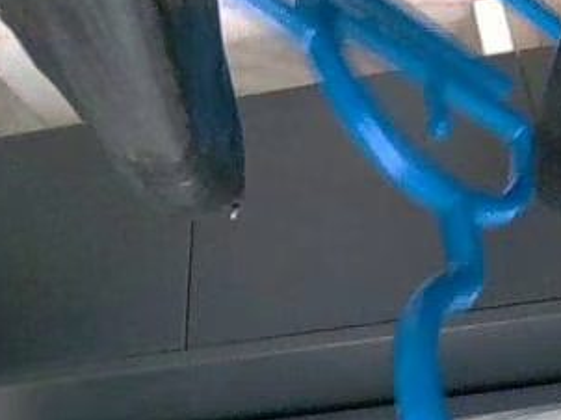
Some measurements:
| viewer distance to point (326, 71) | 13 cm |
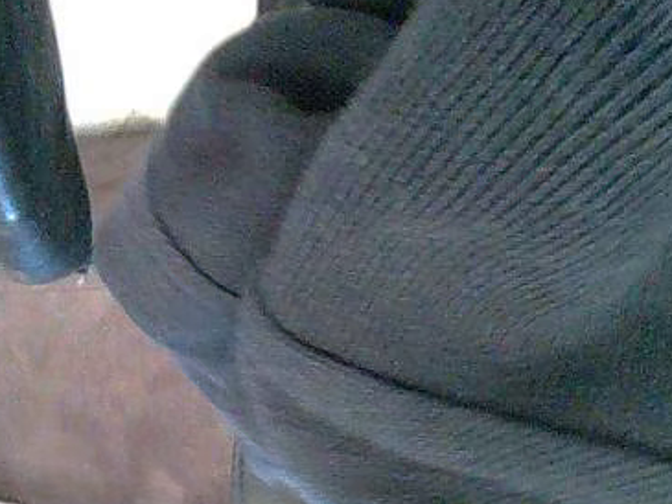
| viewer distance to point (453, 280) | 7 cm |
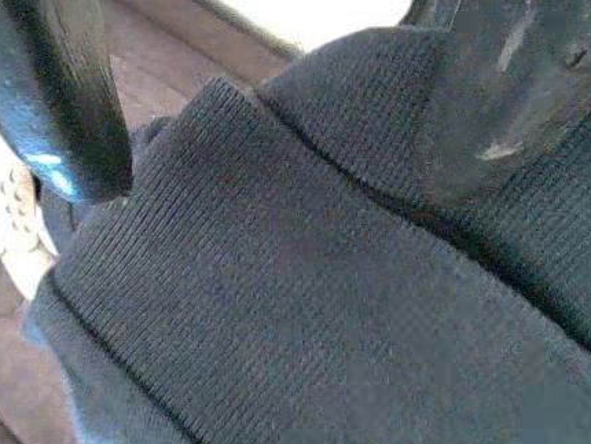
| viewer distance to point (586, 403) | 10 cm |
